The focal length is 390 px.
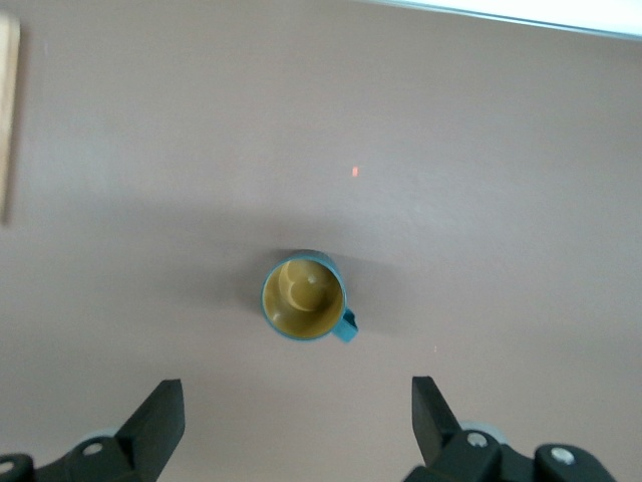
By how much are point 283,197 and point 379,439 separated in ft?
1.03

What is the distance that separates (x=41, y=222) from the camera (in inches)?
18.51

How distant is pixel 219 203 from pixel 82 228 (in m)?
0.17

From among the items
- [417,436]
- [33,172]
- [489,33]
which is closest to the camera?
[417,436]

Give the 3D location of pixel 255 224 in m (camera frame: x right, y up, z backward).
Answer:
(-0.081, 0.021, -0.459)

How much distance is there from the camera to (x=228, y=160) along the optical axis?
456mm

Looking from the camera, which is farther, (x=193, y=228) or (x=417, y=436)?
(x=193, y=228)

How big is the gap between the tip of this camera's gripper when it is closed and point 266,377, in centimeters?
32.8

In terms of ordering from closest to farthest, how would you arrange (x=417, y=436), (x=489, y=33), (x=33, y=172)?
(x=417, y=436)
(x=489, y=33)
(x=33, y=172)

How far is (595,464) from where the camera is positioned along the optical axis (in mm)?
93

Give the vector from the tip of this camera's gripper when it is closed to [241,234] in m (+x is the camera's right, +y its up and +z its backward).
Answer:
(-0.087, 0.069, -0.297)

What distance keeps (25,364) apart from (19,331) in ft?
0.14

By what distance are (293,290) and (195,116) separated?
0.769 feet

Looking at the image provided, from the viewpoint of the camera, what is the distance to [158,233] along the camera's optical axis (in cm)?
46.5

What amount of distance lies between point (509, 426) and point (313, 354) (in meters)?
0.25

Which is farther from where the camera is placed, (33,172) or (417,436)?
(33,172)

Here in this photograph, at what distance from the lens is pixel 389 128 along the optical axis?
44.6cm

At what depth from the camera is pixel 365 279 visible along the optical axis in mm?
458

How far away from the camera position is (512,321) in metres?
0.45

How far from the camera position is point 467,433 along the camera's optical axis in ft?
0.36

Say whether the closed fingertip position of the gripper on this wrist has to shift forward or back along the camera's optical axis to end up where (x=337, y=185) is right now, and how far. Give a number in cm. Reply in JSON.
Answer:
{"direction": "forward", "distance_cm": 28.9}

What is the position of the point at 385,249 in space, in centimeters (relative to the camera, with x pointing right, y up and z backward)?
(7.3, -0.8, -45.5)

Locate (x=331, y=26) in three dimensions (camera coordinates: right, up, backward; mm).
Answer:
(9, 247, -441)

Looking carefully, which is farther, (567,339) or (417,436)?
(567,339)

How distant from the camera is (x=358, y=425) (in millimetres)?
469

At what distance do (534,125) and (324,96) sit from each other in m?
0.24

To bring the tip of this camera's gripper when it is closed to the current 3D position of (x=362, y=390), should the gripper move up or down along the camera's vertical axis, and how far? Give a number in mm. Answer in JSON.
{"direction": "down", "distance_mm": 118}
